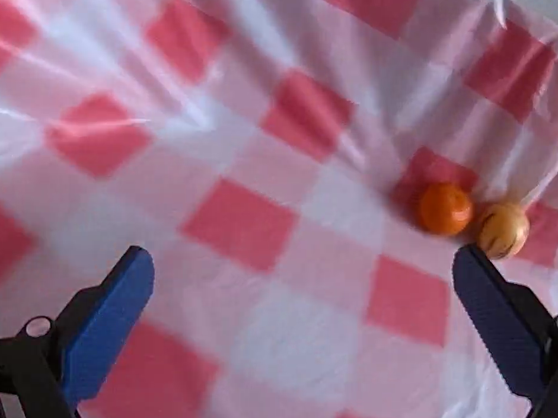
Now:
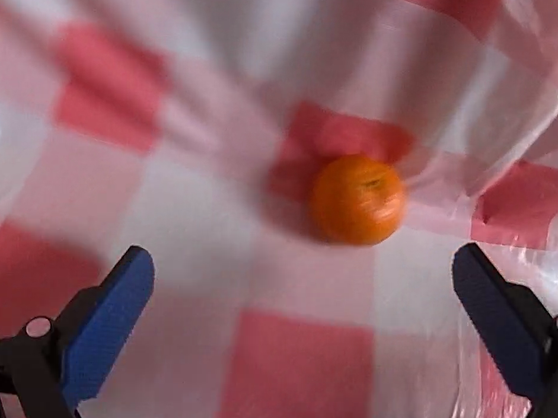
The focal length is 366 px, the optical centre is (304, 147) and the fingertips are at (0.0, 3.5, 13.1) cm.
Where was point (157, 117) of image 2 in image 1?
[336, 141]
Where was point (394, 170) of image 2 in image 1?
[467, 195]
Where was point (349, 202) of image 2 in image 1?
[440, 211]
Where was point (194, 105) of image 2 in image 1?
[360, 139]
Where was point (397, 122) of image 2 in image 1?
[471, 167]
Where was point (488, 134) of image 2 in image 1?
[519, 179]
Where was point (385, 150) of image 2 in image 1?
[462, 182]
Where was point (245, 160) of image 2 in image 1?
[382, 177]
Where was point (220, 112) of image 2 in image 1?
[374, 146]
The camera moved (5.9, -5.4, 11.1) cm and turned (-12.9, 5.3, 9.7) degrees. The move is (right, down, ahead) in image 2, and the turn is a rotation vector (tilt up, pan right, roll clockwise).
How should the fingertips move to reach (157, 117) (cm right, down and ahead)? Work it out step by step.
Match in image 1: (336, 141)
Lens distortion: small
With the camera's turn undone = (336, 141) rotated by (12.9, -5.3, -9.7) degrees = (294, 55)
Disparity in x = 294 - 157 = 137 px
Pixels from centre = 294 - 304 = -10 px
Depth = (focal length * move right - pixels from centre * move ahead) / disparity = (366 * 5.9 - (-10) * 11.1) / 137 = (2159.4 - (-111)) / 137 = 2270.4 / 137 = 16.6 cm
Right of the camera ≈ -7.1 cm
Down from the camera ≈ -1.4 cm
Offset = (right, down, depth) - fingertips = (-7.1, -1.4, 16.6) - (0.0, 3.5, 13.1) = (-7.1, -4.9, 3.5) cm
If I closed now, would that point be between the fingertips? no
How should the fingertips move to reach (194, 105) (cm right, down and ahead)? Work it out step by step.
Match in image 1: (360, 139)
Lens distortion: small
With the camera's turn undone = (360, 139) rotated by (12.9, -5.3, -9.7) degrees = (318, 49)
Disparity in x = 318 - 194 = 124 px
Pixels from centre = 318 - 304 = 14 px
Depth = (focal length * move right - pixels from centre * move ahead) / disparity = (366 * 5.9 - 14 * 11.1) / 124 = (2159.4 - 155.4) / 124 = 2004 / 124 = 16.2 cm
Right of the camera ≈ -5.0 cm
Down from the camera ≈ -1.9 cm
Offset = (right, down, depth) - fingertips = (-5.0, -1.9, 16.2) - (0.0, 3.5, 13.1) = (-5.0, -5.4, 3.1) cm
If I closed now, would that point be between the fingertips? no
